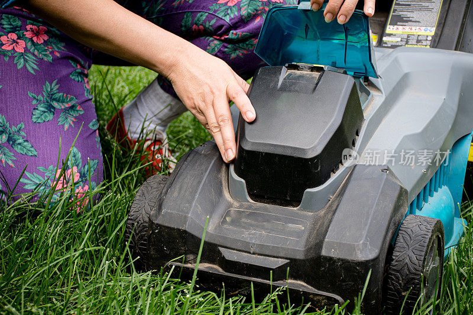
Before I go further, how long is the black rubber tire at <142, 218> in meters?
0.13 m

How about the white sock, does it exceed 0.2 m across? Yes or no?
No

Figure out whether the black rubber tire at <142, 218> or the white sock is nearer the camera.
The black rubber tire

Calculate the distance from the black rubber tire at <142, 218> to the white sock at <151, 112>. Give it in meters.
0.45 m

